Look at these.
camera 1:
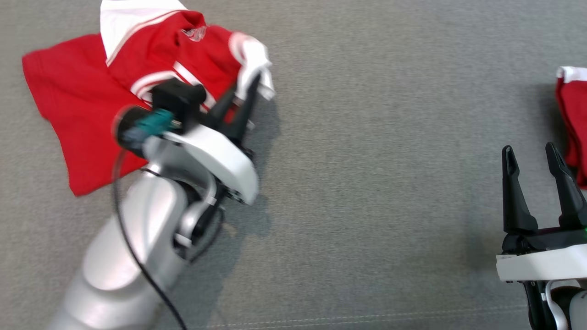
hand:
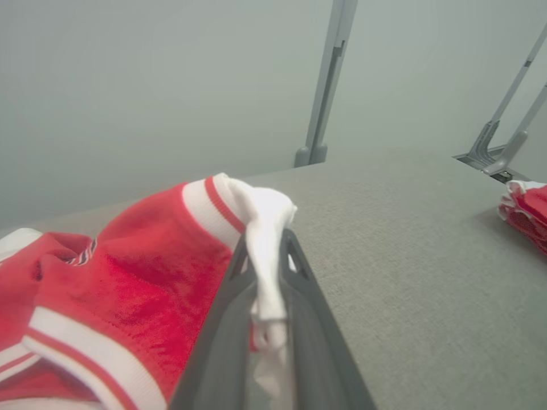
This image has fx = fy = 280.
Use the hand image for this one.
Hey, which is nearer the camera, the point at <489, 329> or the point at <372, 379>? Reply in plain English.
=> The nearer one is the point at <372, 379>.
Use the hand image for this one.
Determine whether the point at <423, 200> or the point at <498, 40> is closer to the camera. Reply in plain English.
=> The nearer one is the point at <423, 200>.
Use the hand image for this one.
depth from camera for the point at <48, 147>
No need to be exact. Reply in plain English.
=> It's 51cm away.
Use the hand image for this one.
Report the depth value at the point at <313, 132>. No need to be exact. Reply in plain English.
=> Approximately 80cm.
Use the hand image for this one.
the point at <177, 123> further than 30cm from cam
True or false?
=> True.
